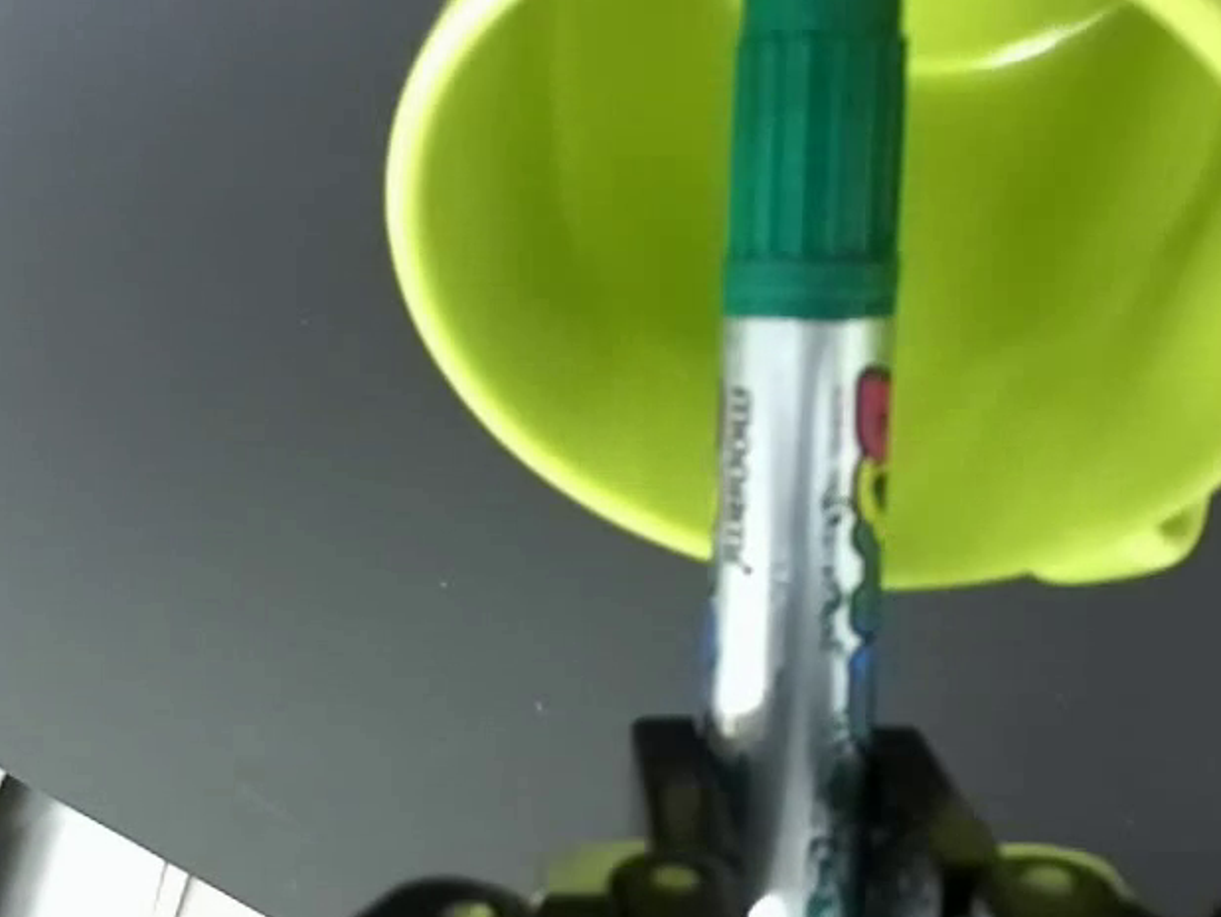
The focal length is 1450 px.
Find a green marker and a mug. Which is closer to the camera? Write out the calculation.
Green marker: at (820, 40), depth ~ 14.0 cm
Mug: at (1119, 238), depth ~ 17.8 cm
Depths: 14.0 < 17.8
Answer: green marker
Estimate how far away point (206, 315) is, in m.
0.315
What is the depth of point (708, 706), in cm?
15.8
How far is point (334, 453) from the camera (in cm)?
34.7
